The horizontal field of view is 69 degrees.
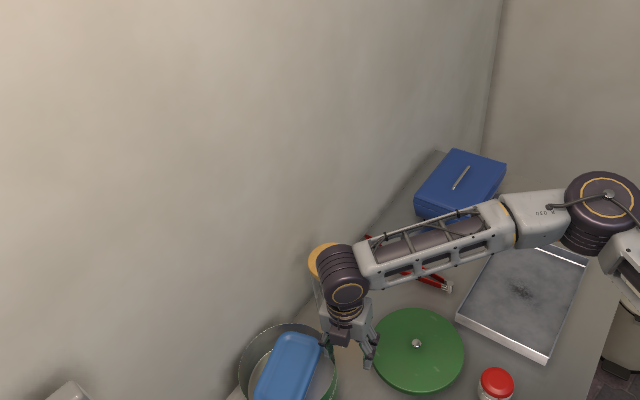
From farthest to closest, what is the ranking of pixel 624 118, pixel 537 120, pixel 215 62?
pixel 537 120, pixel 624 118, pixel 215 62

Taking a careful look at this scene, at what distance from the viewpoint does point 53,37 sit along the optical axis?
46.9 cm

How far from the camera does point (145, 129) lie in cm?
59.4

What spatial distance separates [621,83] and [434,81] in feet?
2.159

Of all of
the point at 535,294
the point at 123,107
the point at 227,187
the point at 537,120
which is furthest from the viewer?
the point at 537,120

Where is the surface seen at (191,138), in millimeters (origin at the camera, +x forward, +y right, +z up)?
(661, -183, 88)

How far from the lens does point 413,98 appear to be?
1229 millimetres

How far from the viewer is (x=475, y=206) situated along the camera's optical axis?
727 mm

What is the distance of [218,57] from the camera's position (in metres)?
0.650

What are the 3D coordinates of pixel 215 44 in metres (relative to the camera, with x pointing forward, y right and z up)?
(0.637, -0.144, 0.214)

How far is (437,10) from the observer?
1162 mm

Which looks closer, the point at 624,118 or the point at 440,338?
the point at 440,338

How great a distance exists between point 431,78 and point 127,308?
97.7cm

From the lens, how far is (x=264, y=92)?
2.465 feet

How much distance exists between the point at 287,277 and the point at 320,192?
7.89 inches

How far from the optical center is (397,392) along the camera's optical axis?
3.115ft

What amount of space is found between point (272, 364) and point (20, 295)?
534 millimetres

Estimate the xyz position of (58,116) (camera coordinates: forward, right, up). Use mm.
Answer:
(500, -282, 90)

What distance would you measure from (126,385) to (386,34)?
2.735 feet

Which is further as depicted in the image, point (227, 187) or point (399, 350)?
point (399, 350)

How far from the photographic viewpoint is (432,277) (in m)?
1.136

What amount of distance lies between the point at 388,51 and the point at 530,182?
0.621m
